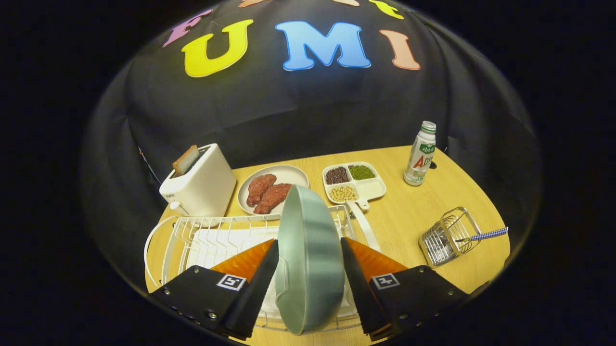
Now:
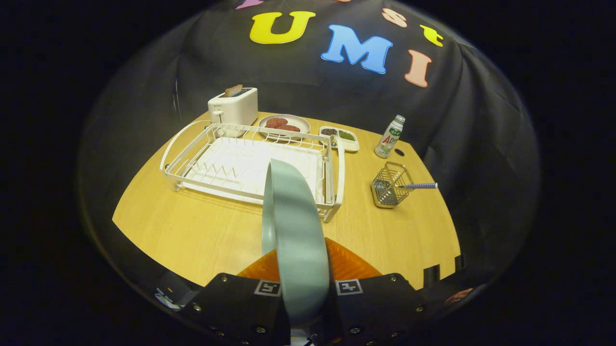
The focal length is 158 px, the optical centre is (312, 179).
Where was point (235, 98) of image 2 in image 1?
[187, 176]
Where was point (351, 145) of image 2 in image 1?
[373, 186]
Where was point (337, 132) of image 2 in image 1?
[347, 171]
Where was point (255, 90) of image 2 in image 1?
[215, 148]
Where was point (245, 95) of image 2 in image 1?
[200, 164]
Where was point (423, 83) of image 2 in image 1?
[415, 65]
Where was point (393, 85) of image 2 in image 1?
[386, 78]
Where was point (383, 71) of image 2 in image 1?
[367, 63]
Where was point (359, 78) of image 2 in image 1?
[343, 81]
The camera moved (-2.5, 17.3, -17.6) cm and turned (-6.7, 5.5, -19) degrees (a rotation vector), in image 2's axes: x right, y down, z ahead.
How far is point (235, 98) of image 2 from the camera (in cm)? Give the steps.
In image 1: (187, 176)
Lens distortion: too large to triangulate
Depth by eye: about 40.4 cm
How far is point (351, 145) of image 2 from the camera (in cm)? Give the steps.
In image 1: (373, 186)
Lens distortion: too large to triangulate
Depth by eye: about 57.5 cm
